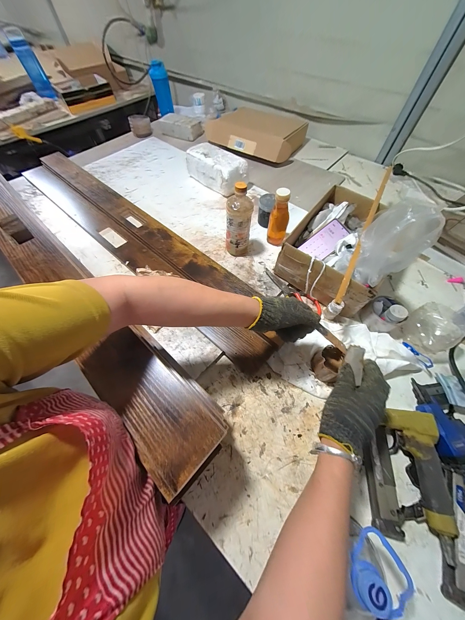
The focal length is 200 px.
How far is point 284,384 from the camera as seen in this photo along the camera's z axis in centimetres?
46.7

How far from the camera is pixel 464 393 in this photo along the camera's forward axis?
1.429 feet

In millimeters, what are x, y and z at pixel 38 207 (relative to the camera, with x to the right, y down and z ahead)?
(-770, -405, 809)

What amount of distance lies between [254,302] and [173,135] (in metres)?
1.227

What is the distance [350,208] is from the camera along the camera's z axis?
59.3 cm

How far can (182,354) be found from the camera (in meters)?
0.489

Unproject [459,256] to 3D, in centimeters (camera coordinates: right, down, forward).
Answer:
(68.0, -16.0, 61.3)

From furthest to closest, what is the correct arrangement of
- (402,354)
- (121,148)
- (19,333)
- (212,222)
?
(121,148) > (212,222) > (402,354) > (19,333)

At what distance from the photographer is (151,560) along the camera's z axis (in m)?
0.202

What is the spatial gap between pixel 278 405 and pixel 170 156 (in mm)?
1179

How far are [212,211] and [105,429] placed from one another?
29.70 inches

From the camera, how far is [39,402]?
0.212m

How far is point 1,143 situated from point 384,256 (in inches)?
88.81

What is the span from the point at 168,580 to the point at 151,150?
1.942 m

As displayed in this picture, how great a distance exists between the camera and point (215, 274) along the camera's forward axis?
0.564m

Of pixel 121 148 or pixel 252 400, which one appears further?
pixel 121 148

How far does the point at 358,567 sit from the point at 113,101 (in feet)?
7.924

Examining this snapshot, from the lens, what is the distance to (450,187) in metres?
0.822

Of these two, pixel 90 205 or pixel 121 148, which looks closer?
pixel 90 205

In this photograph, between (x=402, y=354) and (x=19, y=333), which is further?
(x=402, y=354)

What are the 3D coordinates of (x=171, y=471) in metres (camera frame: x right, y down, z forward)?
(-0.074, 0.196, 0.249)

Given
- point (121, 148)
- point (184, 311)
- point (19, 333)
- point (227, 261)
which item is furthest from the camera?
point (121, 148)

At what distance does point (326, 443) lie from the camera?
11.48 inches
